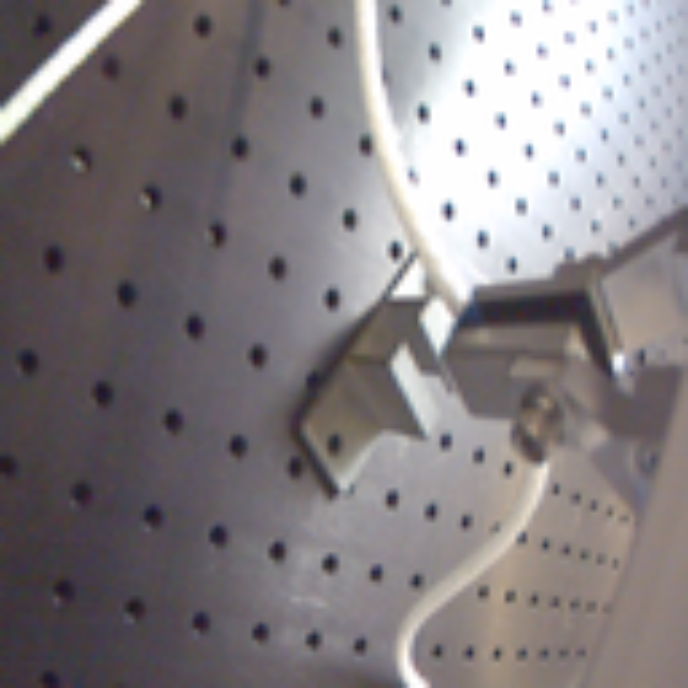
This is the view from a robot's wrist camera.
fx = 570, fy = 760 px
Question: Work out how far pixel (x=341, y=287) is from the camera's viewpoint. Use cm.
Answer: 21.2 cm.

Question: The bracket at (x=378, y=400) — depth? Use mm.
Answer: 210 mm.

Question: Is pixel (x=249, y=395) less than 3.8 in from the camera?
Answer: No.

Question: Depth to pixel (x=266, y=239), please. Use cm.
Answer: 19.2 cm.

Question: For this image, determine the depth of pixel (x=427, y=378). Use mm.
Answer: 241 mm.

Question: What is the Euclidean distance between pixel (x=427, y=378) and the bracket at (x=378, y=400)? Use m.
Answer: 0.038 m.

